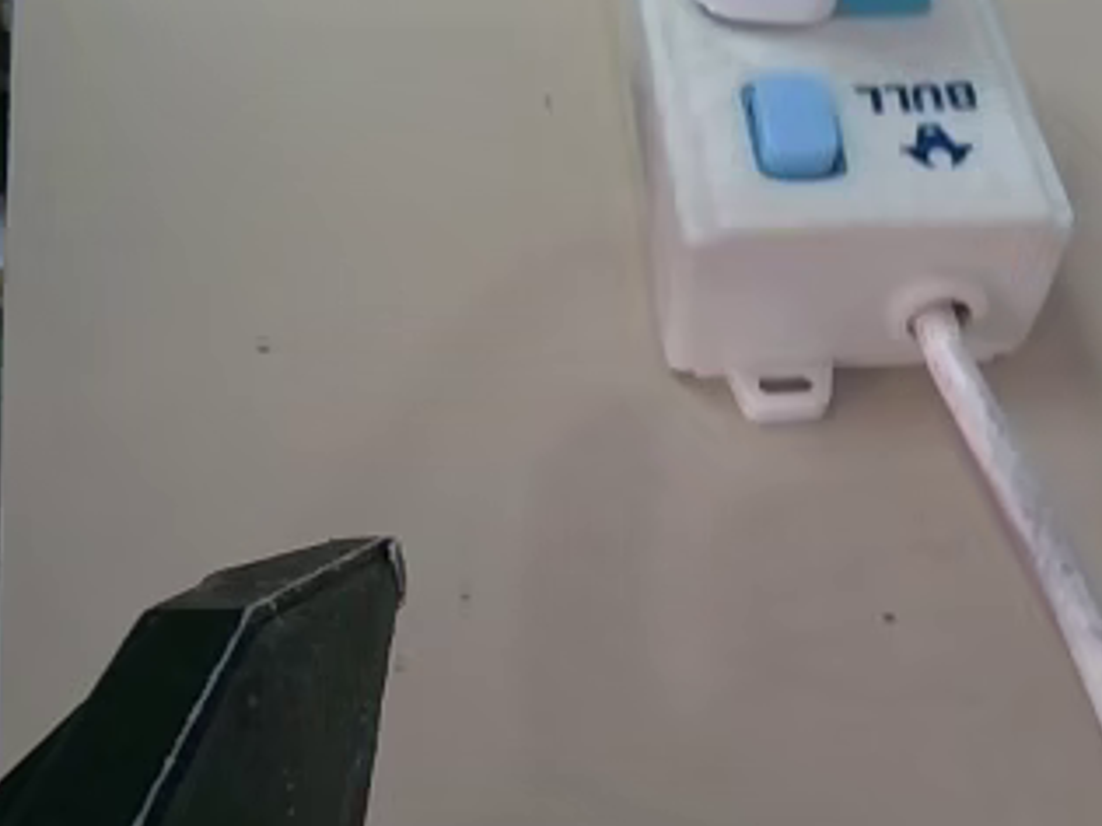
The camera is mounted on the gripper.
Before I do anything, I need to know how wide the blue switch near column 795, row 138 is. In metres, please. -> About 0.012 m, judging by the image.
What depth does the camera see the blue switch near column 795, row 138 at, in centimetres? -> The depth is 18.8 cm.
